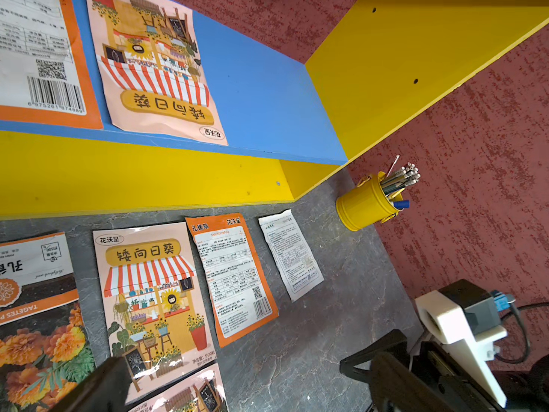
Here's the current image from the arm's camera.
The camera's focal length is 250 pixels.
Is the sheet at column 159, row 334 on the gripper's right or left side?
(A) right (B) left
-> (B) left
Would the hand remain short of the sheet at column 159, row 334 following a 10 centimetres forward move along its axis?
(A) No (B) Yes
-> (B) Yes
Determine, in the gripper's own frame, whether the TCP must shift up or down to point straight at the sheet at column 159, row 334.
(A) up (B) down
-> (B) down
